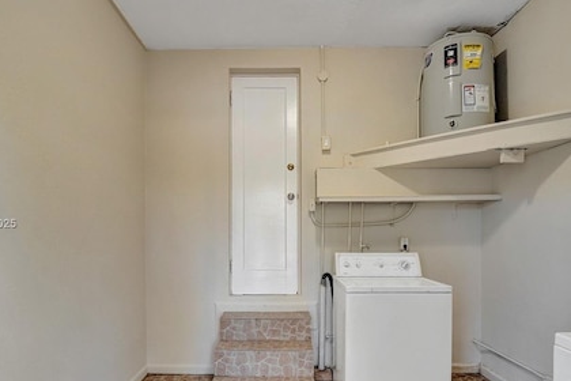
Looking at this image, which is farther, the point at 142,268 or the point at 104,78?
the point at 142,268

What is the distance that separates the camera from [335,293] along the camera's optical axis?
2376mm

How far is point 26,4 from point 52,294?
50.8 inches

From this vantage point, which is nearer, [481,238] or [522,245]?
[522,245]

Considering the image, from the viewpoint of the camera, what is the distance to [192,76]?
2.80m

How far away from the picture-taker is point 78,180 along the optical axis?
1.74 m

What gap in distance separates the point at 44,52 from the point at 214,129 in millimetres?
1338

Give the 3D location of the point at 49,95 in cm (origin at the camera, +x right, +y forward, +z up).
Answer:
(-113, 156, 44)

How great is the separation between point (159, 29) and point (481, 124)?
2.42 m

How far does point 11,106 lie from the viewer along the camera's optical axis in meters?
1.32

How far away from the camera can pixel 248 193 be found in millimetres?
2742

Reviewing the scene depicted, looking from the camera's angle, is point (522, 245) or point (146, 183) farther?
point (146, 183)

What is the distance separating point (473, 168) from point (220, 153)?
6.82ft

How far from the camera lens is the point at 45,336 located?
1.40 metres

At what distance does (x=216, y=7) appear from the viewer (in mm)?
2301

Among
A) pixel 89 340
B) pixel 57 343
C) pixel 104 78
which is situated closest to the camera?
pixel 57 343

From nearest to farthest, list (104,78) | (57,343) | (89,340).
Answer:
(57,343)
(89,340)
(104,78)

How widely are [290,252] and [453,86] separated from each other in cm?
172

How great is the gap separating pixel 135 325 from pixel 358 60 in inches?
110

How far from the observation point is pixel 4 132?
1278 millimetres

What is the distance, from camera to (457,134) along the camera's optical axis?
7.06 ft

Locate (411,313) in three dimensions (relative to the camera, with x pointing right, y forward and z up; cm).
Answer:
(76, 188, -75)

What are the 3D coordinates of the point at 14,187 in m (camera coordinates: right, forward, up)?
(-1.12, 1.30, 0.01)
